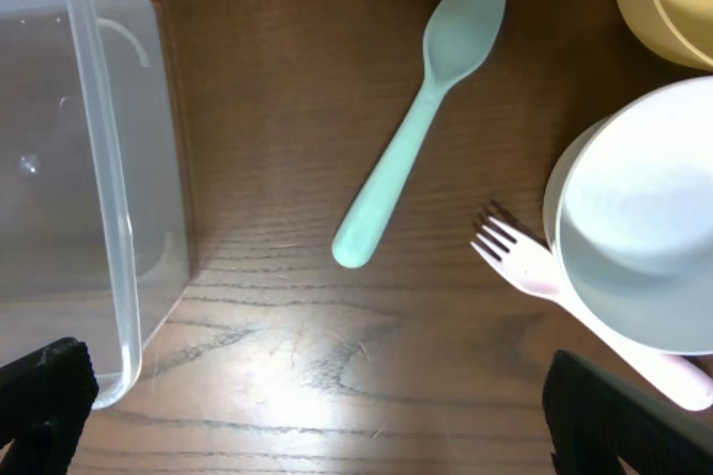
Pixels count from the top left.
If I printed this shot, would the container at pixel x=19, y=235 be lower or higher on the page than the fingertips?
higher
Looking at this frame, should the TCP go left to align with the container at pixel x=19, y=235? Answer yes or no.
yes
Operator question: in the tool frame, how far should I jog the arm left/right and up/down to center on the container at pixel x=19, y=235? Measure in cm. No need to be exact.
left 17 cm, then down 6 cm
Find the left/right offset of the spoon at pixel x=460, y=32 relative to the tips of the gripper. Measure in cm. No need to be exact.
right 7 cm
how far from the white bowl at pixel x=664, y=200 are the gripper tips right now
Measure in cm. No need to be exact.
approx. 24 cm
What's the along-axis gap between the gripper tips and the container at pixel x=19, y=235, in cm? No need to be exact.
approx. 17 cm
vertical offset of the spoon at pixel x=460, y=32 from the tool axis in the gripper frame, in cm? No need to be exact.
up 5 cm
